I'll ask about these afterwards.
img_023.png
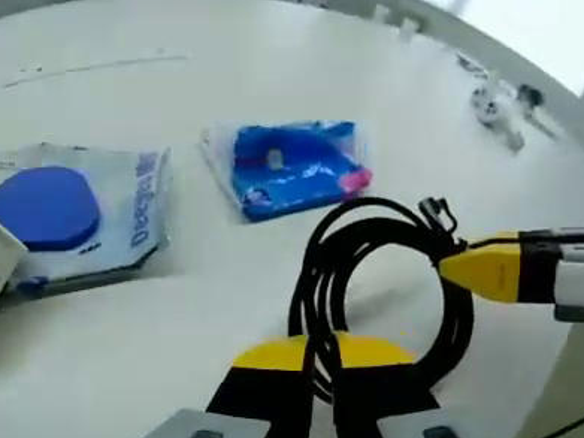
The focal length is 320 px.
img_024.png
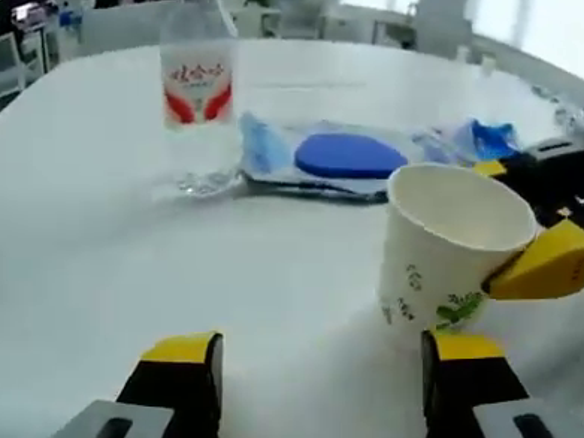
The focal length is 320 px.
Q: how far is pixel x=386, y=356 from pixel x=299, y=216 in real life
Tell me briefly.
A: I get 4.8 inches.
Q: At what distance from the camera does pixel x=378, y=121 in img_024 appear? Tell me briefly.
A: It's 16.0 inches away.
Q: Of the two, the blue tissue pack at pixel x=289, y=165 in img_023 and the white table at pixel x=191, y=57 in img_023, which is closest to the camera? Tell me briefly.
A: the blue tissue pack
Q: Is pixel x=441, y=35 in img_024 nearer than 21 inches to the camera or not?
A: No
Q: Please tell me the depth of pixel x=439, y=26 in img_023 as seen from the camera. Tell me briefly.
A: Somewhere near 74.4 inches.
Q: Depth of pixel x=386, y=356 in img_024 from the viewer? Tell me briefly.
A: It's roughly 6.0 inches from the lens.
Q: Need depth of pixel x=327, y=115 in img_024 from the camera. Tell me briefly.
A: It's about 16.0 inches away.
